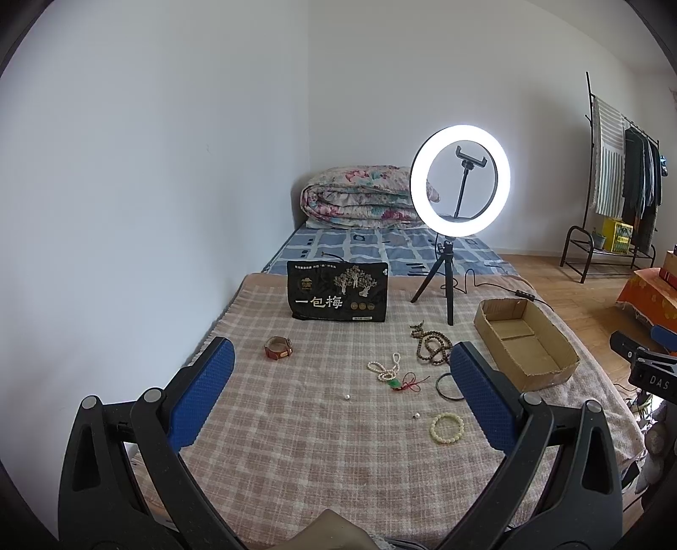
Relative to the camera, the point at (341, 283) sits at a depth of 60 centimetres.
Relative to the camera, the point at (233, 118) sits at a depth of 63 centimetres.
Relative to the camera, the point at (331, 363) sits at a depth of 49 centimetres.
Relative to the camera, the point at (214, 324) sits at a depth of 61 centimetres.
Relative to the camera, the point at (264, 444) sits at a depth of 32 centimetres.
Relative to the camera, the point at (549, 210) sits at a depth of 166 centimetres.
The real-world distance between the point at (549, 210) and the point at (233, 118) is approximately 235 centimetres.
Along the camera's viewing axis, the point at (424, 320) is 62 centimetres out.
